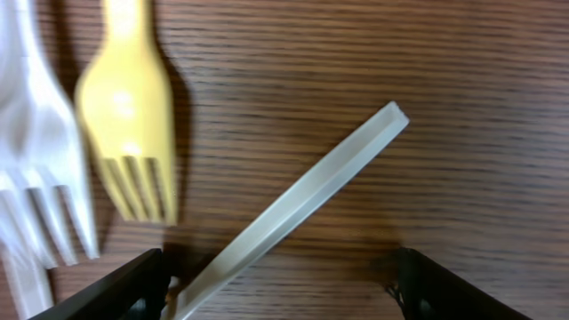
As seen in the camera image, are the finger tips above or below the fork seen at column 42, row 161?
below
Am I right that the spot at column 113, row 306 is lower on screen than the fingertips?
yes
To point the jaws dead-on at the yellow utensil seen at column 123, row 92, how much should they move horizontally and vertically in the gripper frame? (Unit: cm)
left: 4.4 cm and up: 5.4 cm
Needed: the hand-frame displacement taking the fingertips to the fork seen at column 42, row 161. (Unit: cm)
left: 7.0 cm, up: 3.5 cm and forward: 0.4 cm
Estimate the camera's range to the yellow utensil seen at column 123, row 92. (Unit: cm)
about 7.9 cm
